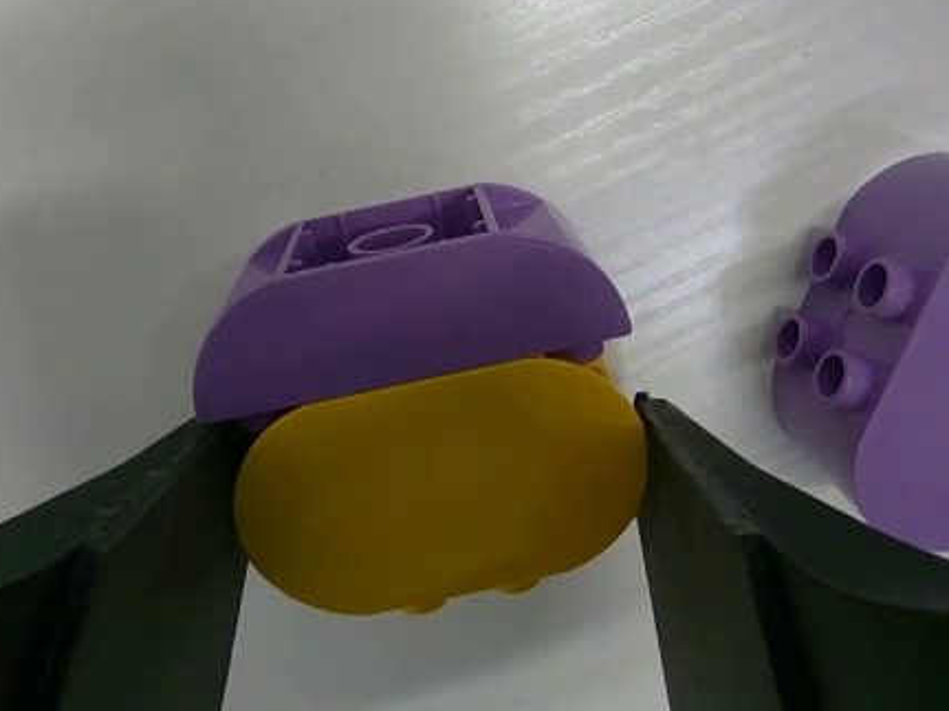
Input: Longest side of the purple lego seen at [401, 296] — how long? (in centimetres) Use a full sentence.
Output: The length of the purple lego seen at [401, 296] is about 5.4 centimetres.
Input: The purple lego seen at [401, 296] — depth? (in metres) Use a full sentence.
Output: The distance from the camera to the purple lego seen at [401, 296] is 0.116 metres.
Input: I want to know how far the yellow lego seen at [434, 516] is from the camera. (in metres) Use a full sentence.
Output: Along the camera's viewing axis, the yellow lego seen at [434, 516] is 0.125 metres out.
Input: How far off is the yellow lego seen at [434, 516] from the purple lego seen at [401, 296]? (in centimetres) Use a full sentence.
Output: The distance from the purple lego seen at [401, 296] to the yellow lego seen at [434, 516] is 3.3 centimetres.
